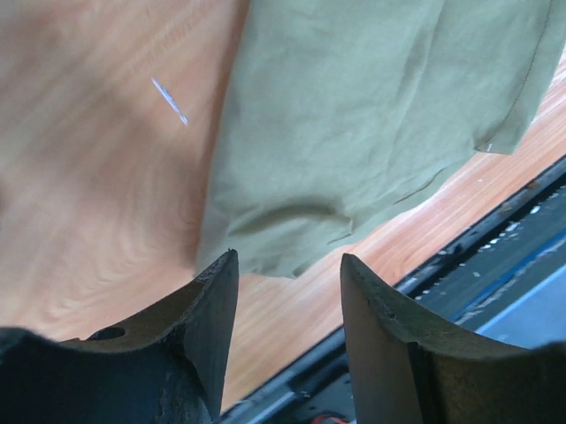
Along the depth axis, the spot at <489, 185> lies beyond the spot at <203, 225> by 6.7 centimeters.
From the viewpoint of this photo, the spot at <452, 43> is 19.3 centimeters away.
The real-world distance between the spot at <489, 185> and the spot at <52, 348> is approximately 28.8 centimeters.
